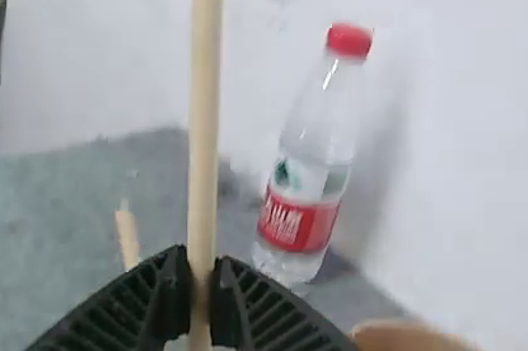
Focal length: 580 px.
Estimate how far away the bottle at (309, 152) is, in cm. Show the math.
Physical span: about 5.5 cm
Edges: (279, 144), (351, 164)
Apparent span = sqrt((351 - 279)^2 + (164 - 144)^2) = 75 px
Distance = focal length * physical span / apparent span = 580 * 5.5 / 75 = 42.5 cm
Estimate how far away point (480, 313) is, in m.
0.43
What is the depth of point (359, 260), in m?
0.51
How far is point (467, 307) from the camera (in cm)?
44.0
